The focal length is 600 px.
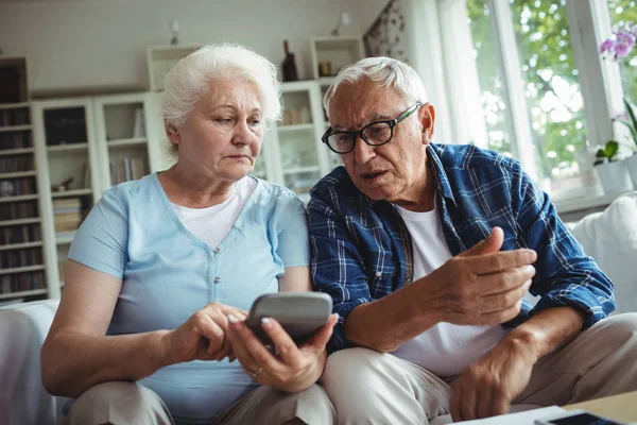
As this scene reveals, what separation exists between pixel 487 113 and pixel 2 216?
3.67 metres

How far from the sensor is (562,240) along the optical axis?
4.47ft

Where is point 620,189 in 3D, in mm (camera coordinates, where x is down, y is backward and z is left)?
(-99, -2576, -1304)

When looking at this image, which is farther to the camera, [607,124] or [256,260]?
[607,124]

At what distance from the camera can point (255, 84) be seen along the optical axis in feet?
4.99

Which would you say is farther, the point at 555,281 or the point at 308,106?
the point at 308,106

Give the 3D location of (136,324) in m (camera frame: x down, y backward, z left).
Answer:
(0.25, -1.34, 0.41)

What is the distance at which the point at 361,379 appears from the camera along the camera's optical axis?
44.3 inches

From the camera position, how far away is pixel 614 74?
9.48 ft

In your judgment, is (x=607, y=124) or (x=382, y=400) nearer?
(x=382, y=400)

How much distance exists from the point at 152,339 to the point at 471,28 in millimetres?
3626

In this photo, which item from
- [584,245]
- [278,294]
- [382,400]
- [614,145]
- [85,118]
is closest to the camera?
[278,294]

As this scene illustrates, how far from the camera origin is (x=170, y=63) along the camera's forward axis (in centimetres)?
501

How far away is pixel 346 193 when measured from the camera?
4.87 feet

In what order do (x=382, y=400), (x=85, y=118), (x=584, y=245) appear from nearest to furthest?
(x=382, y=400), (x=584, y=245), (x=85, y=118)

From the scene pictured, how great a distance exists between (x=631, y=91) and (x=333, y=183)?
200 centimetres

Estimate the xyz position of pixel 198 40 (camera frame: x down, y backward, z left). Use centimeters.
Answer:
(-151, -526, 106)

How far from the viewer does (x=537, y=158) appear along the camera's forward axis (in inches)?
142

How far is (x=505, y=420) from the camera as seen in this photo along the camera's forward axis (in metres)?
0.79

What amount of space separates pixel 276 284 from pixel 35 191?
12.6 ft

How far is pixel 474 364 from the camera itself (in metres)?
1.13

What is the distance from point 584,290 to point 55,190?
435 centimetres

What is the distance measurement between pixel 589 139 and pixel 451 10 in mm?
1633
